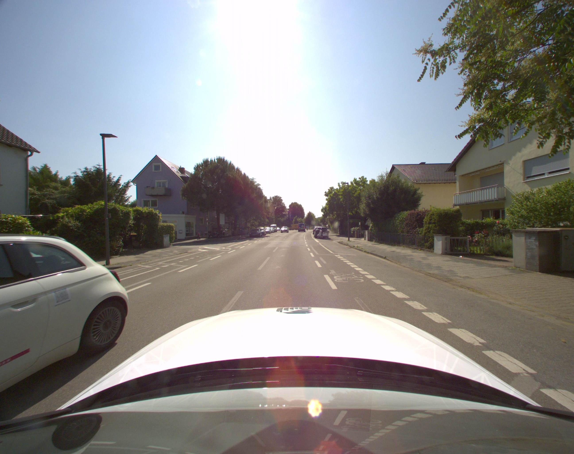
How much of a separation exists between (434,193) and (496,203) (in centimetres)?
1002

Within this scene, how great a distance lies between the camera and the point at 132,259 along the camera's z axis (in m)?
3.37

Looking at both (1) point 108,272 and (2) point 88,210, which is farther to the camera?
(2) point 88,210

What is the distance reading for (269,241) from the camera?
75.7 feet

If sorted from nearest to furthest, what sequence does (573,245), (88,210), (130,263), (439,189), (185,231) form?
(130,263), (573,245), (88,210), (439,189), (185,231)

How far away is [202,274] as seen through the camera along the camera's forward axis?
6.90 metres

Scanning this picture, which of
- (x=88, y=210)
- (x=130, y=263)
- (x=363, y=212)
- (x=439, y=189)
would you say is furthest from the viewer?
(x=439, y=189)

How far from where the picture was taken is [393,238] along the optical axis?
16387 mm

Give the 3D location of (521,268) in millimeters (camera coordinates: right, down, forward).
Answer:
(7310, 1330, 6805)

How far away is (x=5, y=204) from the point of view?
12.5m

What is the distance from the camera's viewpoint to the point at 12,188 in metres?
12.8

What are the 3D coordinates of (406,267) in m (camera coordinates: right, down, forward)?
(4.56, 1.61, 8.51)

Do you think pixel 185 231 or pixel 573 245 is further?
pixel 185 231

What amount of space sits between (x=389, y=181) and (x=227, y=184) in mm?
21758

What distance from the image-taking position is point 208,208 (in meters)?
30.8

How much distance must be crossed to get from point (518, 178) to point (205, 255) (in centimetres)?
2061

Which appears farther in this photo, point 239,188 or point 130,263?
point 239,188

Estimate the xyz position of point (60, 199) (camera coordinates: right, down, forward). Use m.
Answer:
(-15.84, -1.75, 14.76)

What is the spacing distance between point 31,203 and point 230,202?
64.5 feet

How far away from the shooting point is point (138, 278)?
334 centimetres

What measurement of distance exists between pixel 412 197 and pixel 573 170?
26.9ft

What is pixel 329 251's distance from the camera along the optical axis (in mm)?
12937

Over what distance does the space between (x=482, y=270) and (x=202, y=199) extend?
2930 centimetres
